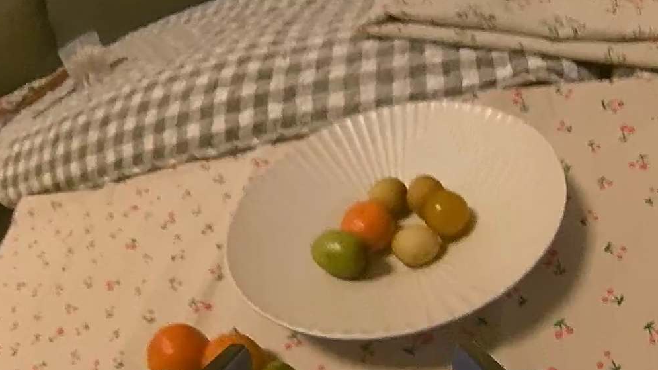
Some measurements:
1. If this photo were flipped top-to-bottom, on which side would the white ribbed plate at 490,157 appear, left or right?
right
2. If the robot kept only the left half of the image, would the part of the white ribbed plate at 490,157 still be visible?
no
